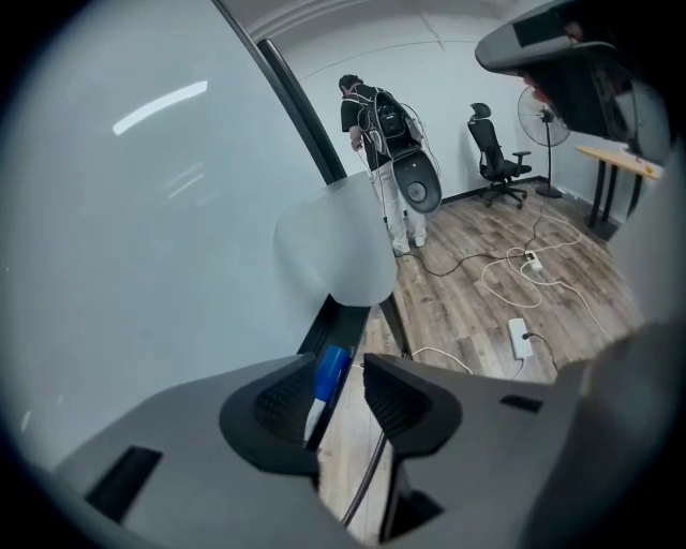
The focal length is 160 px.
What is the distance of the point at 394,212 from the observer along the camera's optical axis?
4.588 ft

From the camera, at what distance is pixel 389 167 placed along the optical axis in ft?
3.636

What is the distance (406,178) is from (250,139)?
49.64 inches

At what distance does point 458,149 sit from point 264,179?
2.662m

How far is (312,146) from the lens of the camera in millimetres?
163

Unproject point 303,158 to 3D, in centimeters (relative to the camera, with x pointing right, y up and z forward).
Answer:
(-4.3, 12.9, 15.5)

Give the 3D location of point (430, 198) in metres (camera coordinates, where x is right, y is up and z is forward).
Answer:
(0.676, 0.582, 1.095)

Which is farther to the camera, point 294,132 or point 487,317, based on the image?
point 487,317

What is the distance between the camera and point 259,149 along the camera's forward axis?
0.362ft

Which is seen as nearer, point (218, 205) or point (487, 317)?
point (218, 205)

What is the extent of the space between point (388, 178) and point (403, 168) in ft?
0.555

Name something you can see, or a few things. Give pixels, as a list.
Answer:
- power strip (519, 336)
- whiteboard marker (325, 377)
- backpack (379, 150)
- office chair (495, 161)
- dark tray (345, 321)

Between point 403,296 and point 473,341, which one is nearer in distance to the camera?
point 473,341

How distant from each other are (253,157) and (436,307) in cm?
120.1

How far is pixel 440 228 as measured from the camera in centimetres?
165.3

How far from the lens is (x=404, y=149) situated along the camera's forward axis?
3.028 feet

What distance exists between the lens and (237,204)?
0.332ft

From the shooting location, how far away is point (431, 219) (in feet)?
6.121
